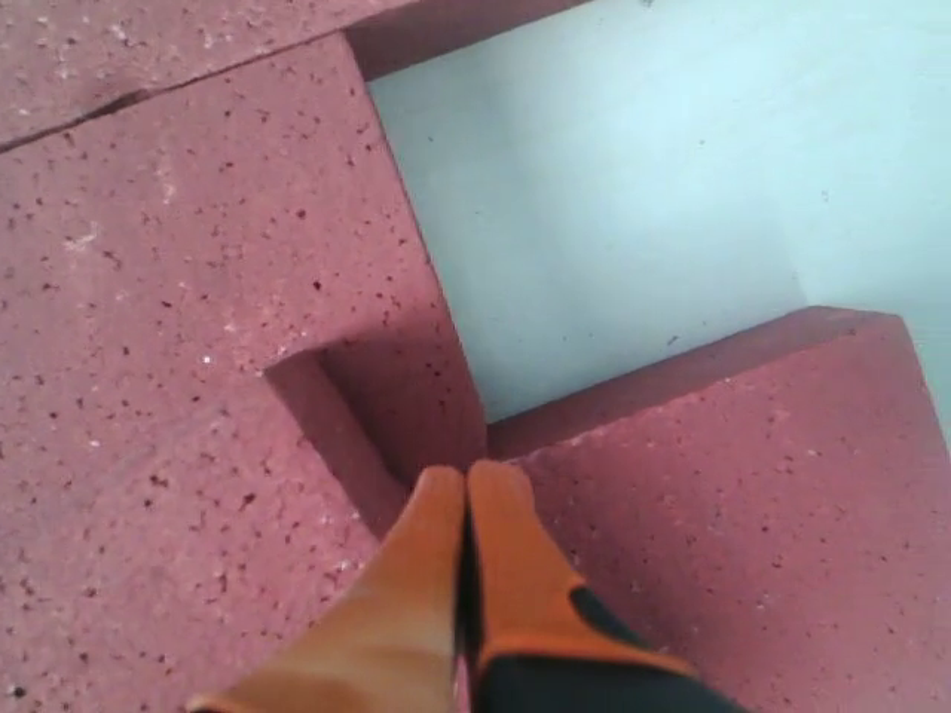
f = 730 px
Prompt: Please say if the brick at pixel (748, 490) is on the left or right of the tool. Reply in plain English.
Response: Relative to my fingers, the brick at pixel (748, 490) is on my right.

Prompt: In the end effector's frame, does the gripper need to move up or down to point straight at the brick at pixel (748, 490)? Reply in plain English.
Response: For pointing at the brick at pixel (748, 490), the required vertical shift in gripper coordinates is down.

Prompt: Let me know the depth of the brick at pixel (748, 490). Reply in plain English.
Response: The distance from the camera to the brick at pixel (748, 490) is 0.197 m.

